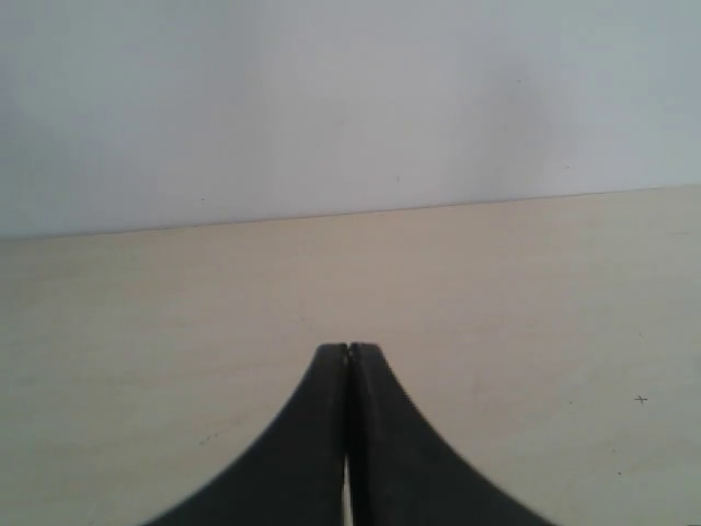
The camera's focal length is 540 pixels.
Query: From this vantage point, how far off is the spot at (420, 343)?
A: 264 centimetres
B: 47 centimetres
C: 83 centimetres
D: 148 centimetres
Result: B
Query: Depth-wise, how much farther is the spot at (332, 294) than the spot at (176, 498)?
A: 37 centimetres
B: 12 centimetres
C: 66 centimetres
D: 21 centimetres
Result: D
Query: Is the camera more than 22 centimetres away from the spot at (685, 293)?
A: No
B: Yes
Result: B
